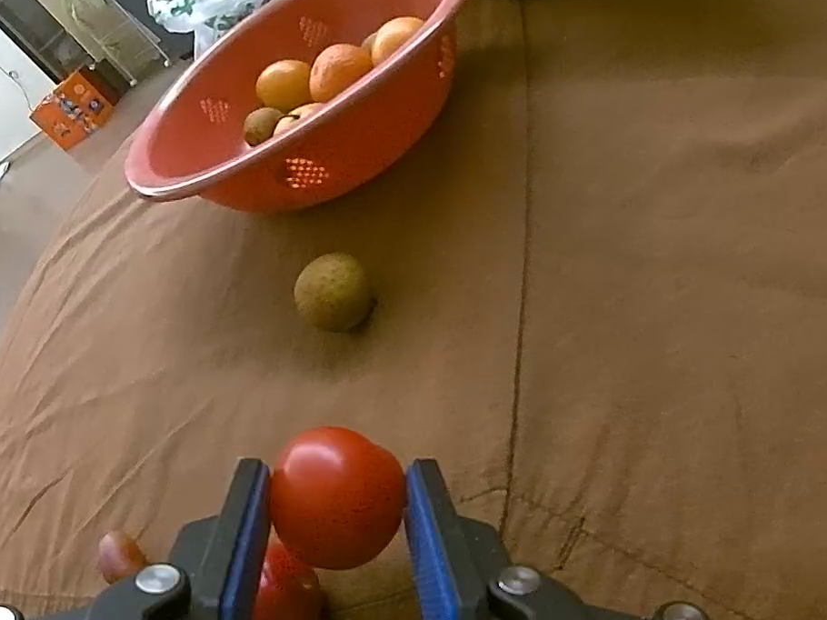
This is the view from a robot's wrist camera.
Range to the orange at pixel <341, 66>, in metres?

Roughly 0.258 m.

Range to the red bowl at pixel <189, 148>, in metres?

Roughly 0.292 m.

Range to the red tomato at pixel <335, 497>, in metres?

Roughly 0.111 m.

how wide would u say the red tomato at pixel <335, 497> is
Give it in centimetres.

Around 3.0 cm, I'd say.

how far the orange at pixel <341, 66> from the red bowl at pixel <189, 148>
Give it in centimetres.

Somewhere around 9.6 cm.

